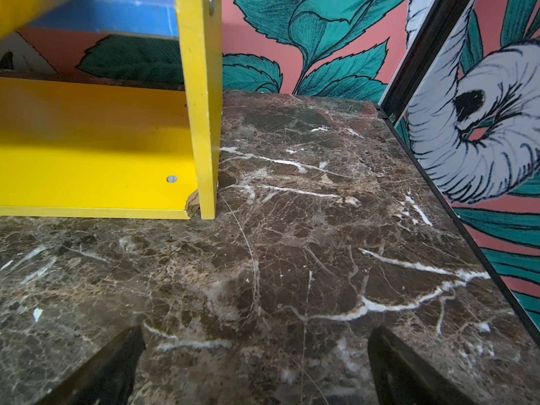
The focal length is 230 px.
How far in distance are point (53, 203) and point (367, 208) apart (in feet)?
0.957

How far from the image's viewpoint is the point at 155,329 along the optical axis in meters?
0.145

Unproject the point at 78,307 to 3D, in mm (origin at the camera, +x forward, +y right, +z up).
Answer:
(144, -131, -67)

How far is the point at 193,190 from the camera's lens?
0.682ft

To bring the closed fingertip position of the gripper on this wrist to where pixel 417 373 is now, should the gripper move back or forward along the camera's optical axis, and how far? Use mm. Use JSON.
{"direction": "back", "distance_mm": 23}

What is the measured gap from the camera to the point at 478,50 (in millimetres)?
323

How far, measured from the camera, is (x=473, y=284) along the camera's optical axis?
0.689ft

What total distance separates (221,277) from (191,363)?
5.6cm

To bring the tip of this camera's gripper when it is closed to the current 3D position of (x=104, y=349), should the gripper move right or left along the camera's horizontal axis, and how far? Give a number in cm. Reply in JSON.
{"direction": "left", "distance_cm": 5.0}

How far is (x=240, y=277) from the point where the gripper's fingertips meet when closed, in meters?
0.085

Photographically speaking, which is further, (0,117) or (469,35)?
(469,35)

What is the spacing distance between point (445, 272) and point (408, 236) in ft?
0.128

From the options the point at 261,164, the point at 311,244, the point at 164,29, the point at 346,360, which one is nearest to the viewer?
the point at 164,29

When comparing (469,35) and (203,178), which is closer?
(203,178)

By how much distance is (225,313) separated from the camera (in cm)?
15.9

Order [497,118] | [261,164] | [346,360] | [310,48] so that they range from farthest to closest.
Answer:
[310,48], [497,118], [261,164], [346,360]

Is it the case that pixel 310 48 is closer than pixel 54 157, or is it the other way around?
pixel 54 157

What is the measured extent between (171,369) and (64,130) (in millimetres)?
253

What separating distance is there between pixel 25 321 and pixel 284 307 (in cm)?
17.2

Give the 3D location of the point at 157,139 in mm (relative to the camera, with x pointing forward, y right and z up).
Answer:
(242, -125, 64)

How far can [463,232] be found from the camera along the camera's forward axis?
24.8 cm

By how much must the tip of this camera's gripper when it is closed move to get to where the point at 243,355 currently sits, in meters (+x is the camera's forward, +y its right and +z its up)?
(0.052, -0.011, -0.040)

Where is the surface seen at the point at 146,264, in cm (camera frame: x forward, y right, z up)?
(17.0, -9.7, -4.5)

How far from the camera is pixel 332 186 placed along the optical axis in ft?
0.850

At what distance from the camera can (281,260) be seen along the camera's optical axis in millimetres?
192

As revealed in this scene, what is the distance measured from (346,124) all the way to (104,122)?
1.037ft

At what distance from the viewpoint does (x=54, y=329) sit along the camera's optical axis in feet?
0.438
